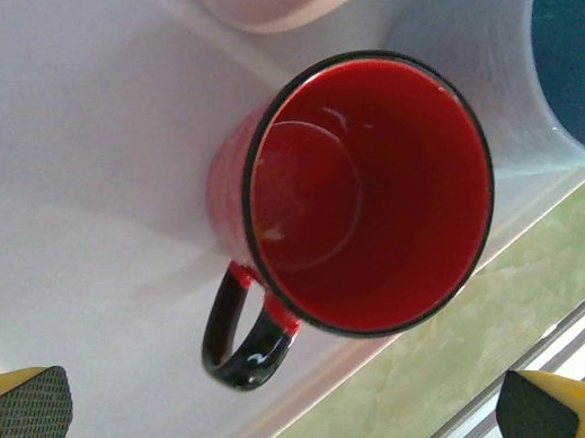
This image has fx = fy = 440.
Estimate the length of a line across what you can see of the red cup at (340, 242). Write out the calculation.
Actual span: about 8.0 cm
Edges: (281, 91), (377, 335)
Apparent span = sqrt((377 - 281)^2 + (335 - 91)^2) = 262 px
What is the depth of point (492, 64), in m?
0.162
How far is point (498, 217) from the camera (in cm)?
25.5
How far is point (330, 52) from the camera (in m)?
0.218
